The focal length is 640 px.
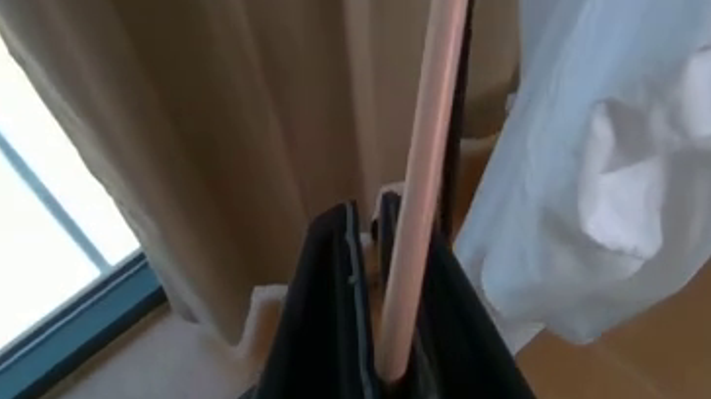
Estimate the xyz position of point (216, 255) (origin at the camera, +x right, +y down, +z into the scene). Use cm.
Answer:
(-23.8, 9.6, 107.3)

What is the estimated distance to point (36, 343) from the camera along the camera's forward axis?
1.26m

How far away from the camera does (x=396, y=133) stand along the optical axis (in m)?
1.21

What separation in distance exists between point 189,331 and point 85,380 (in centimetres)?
23.2

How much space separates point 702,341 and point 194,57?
1.02m

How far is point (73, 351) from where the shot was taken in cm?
124.8

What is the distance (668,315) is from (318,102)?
30.86 inches

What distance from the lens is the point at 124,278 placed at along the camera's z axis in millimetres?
1342

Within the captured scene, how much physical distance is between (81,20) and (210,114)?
0.27 m

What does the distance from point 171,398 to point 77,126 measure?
0.70 metres

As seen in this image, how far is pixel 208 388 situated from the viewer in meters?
1.22

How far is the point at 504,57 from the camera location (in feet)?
4.09

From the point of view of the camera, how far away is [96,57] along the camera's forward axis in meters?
0.65

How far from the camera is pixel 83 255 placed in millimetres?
1253

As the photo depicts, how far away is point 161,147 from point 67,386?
700 mm

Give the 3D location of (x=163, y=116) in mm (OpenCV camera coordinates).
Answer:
(-251, -107, 829)

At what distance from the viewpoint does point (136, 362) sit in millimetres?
1267

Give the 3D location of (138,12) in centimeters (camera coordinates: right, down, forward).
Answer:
(-24.6, -21.0, 72.5)
